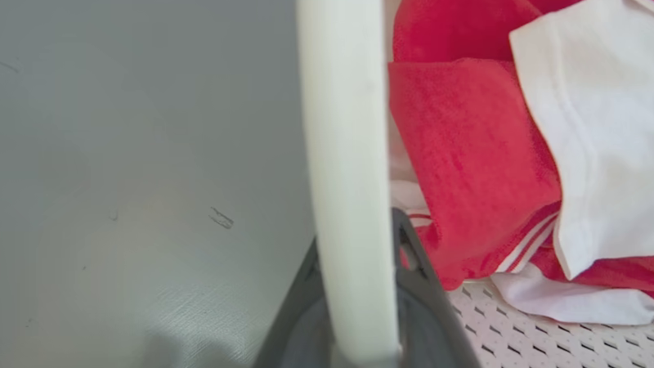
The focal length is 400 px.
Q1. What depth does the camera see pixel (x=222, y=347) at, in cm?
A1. It's 37.8 cm away.

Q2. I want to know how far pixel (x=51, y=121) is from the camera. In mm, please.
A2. Looks like 319 mm.

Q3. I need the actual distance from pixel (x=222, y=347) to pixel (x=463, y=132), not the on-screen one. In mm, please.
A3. Straight line: 331 mm.

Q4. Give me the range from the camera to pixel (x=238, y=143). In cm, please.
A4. 35.4 cm from the camera.

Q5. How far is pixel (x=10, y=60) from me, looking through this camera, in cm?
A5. It's 30.7 cm away.

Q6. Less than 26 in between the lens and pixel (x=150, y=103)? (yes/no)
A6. yes

